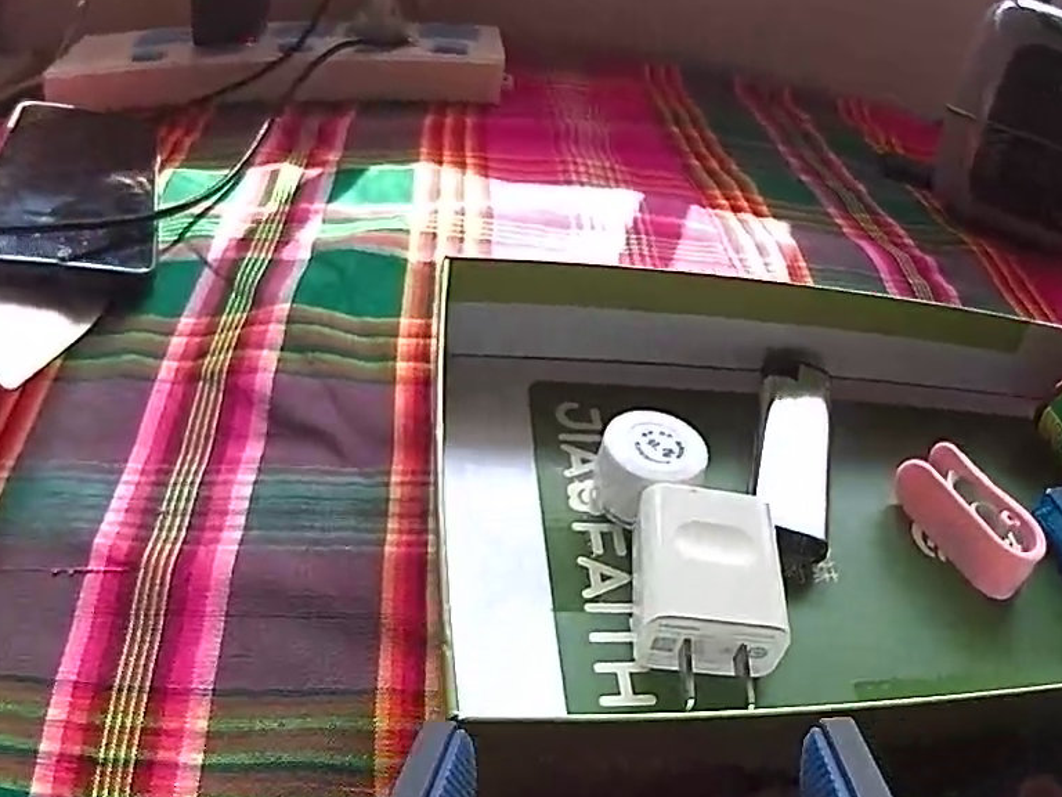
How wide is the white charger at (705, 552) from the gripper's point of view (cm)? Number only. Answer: 3
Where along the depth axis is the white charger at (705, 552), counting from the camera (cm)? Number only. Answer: 19
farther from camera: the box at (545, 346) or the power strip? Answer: power strip
